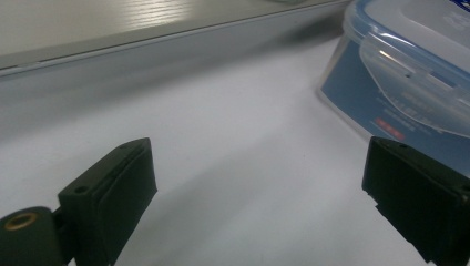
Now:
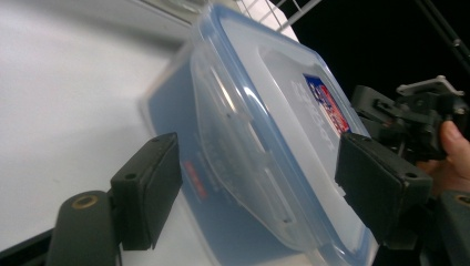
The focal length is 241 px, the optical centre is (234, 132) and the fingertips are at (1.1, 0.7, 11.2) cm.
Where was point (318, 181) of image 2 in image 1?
out of view
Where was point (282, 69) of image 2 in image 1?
[429, 12]
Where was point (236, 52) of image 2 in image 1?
[393, 30]
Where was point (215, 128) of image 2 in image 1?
[395, 86]
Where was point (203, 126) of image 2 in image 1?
[383, 89]
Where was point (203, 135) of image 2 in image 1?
[387, 95]
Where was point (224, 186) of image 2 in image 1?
[420, 123]
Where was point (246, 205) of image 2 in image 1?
[446, 131]
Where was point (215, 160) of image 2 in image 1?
[404, 108]
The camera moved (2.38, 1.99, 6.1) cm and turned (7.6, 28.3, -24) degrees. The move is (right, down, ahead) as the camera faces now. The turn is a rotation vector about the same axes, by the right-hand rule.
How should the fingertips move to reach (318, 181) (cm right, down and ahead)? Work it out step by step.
In image 1: out of view, so can't triangulate
Depth: about 9.3 cm
Right of the camera = (x - centre x) * depth / focal length = (318 - 234) * 9.3 / 241 = 3.2 cm
Down from the camera = (y - centre y) * depth / focal length = (181 - 132) * 9.3 / 241 = 1.9 cm
From the fingertips = (right, down, depth) - fingertips = (3.2, 1.9, 9.3) - (1.1, 0.7, 11.2) = (2.1, 1.2, -1.9) cm
If I closed now, would that point be between the fingertips? maybe
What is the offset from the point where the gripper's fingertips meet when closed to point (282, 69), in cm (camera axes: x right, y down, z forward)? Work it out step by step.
In image 1: (429, 12)
Lens distortion: small
With the camera's turn undone = (429, 12) rotated by (-7.6, -28.3, 24) degrees = (295, 116)
Parallax in y = 116 - 69 = 47 px
Pixels from centre = 116 - 132 = -16 px
Depth = (focal length * move down - pixels from centre * move ahead) / parallax = (241 * 1.99 - (-16) * 6.1) / 47 = (479.59 - (-97.6)) / 47 = 577.19 / 47 = 12.3 cm
Right of the camera = (x - centre x) * depth / focal length = (282 - 234) * 12.3 / 241 = 2.4 cm
Down from the camera = (y - centre y) * depth / focal length = (69 - 132) * 12.3 / 241 = -3.2 cm
From the fingertips = (right, down, depth) - fingertips = (2.4, -3.2, 12.3) - (1.1, 0.7, 11.2) = (1.3, -3.9, 1.1) cm
If I closed now, would that point be between the fingertips? no
